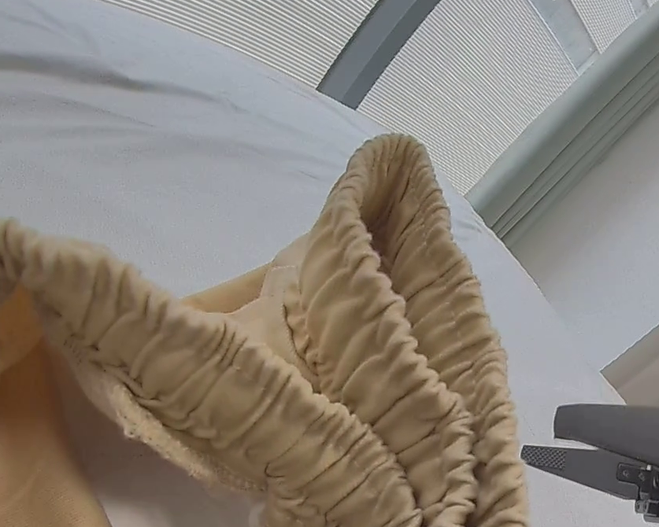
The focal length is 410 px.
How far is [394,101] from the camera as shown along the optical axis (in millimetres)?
1393

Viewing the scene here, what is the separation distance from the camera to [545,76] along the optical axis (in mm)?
1460

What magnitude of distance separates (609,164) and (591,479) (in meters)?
1.91

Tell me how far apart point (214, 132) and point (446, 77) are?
1097mm

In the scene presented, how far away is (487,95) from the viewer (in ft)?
4.83

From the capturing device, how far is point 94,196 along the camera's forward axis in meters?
0.32

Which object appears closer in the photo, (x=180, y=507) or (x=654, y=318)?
(x=180, y=507)

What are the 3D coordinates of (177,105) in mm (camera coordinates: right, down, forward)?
(-201, -214, 553)

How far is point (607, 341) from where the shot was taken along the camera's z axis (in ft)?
4.88

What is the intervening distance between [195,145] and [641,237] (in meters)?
1.74

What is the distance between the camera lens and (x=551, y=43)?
1.36 metres

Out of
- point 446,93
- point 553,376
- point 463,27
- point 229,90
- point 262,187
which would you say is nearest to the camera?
point 262,187

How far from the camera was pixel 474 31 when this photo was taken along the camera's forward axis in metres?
1.29

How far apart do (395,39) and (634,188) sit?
1174mm

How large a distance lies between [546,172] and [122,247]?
1734 mm

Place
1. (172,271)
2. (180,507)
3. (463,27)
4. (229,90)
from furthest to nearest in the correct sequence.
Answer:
(463,27), (229,90), (172,271), (180,507)

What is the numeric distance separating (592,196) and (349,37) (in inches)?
47.66

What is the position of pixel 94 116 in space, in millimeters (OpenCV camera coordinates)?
(-241, -162, 417)

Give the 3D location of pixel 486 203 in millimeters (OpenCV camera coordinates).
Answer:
(633, -274, 1665)

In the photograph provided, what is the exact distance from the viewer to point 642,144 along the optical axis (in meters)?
1.52

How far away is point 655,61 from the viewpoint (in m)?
1.34

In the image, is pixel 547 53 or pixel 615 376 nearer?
pixel 547 53

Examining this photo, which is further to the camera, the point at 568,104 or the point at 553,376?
the point at 568,104
